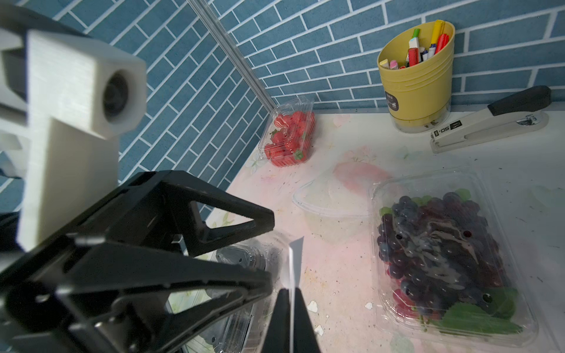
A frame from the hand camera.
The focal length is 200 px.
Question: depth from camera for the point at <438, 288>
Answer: roughly 23.2 cm

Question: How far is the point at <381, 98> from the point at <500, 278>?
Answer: roughly 44.3 cm

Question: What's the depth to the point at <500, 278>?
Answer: roughly 20.8 cm

